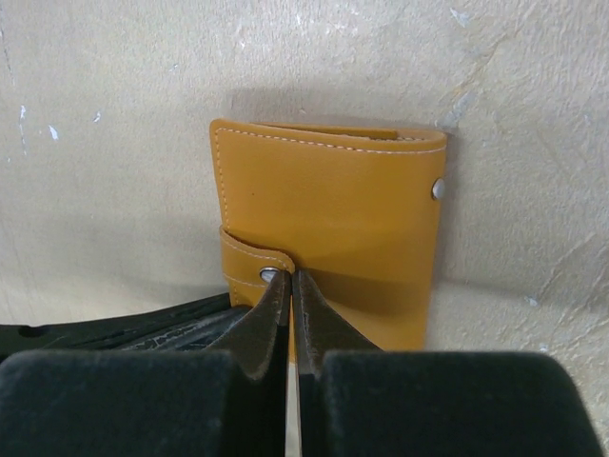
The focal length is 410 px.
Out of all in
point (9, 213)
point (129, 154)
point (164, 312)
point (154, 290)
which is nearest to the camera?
point (164, 312)

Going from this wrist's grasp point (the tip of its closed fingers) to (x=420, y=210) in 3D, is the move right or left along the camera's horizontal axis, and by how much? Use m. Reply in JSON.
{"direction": "right", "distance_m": 0.039}

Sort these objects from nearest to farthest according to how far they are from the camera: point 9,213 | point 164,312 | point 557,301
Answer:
point 557,301 → point 164,312 → point 9,213

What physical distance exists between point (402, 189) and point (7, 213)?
26.3 cm

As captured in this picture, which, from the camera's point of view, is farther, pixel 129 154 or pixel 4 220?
pixel 4 220

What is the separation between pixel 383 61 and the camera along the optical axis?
0.122m

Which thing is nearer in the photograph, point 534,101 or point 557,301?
point 534,101

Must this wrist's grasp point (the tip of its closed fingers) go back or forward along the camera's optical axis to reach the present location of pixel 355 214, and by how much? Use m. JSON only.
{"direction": "back", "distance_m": 0.023}

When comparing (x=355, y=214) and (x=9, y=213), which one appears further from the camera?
(x=9, y=213)

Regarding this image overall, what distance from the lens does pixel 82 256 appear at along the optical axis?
0.802 ft

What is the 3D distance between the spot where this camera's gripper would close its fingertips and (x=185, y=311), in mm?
49

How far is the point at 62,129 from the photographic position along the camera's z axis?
7.83 inches

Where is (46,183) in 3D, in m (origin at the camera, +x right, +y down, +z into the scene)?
(-0.144, -0.025, 0.226)

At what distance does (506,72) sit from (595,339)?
89 millimetres

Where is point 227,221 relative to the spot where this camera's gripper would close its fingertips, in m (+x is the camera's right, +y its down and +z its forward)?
(-0.023, -0.020, 0.001)

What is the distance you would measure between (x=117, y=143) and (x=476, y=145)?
5.93 inches

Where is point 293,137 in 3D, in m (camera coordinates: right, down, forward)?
(-0.003, -0.027, 0.124)

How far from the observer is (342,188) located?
4.89 inches

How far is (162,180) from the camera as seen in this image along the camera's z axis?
185mm

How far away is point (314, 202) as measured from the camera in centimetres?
13.0

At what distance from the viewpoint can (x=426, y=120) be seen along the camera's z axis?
4.89 inches

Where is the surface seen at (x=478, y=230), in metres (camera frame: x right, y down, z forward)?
(0.055, 0.001, 0.132)

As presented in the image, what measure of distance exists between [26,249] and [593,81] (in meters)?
0.313

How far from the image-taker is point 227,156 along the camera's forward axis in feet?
0.449

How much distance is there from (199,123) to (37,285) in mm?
213

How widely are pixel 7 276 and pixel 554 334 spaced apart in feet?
1.152

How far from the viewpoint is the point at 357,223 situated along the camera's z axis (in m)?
0.128
